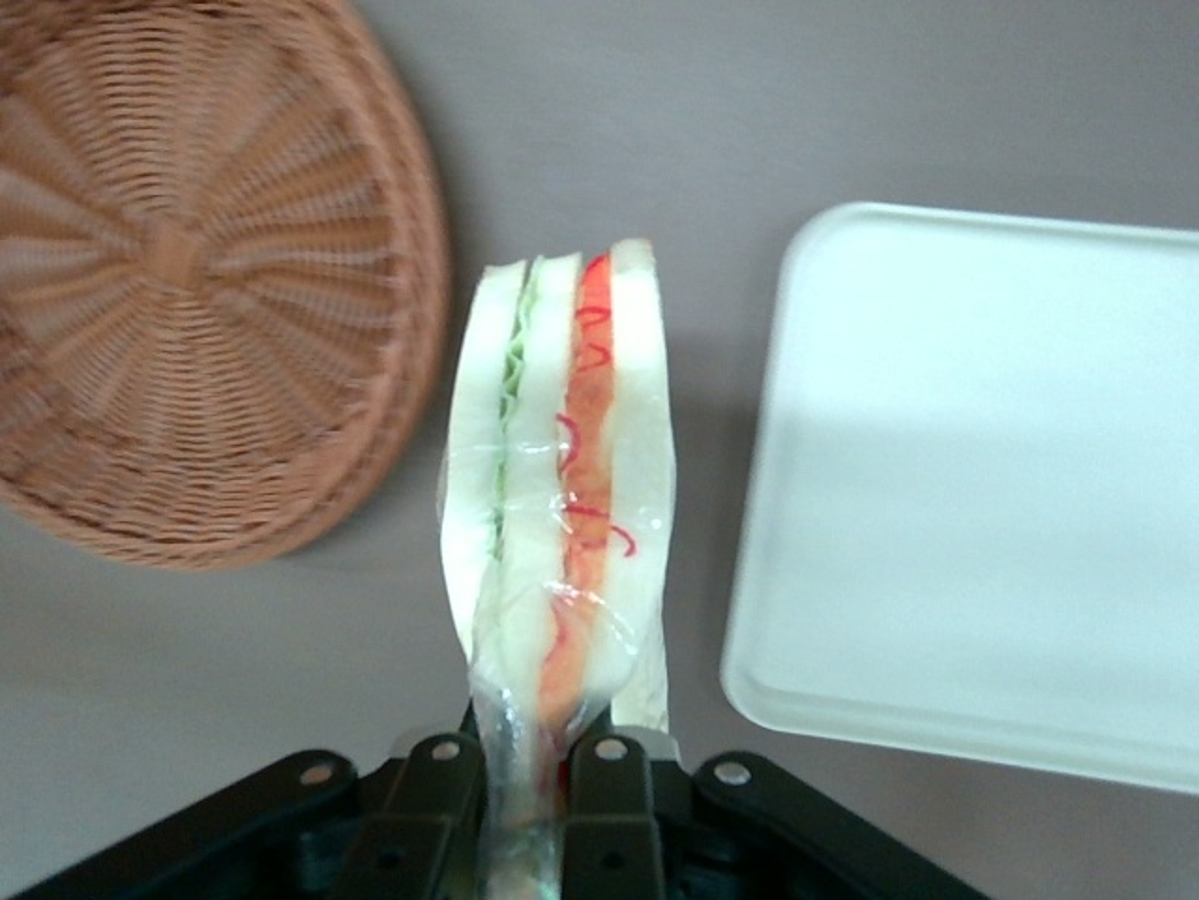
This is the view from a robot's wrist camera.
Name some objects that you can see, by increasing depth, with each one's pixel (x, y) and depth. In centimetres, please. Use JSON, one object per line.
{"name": "brown wicker basket", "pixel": [223, 263], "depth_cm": 34.9}
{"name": "white plastic tray", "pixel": [971, 531], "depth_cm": 35.5}

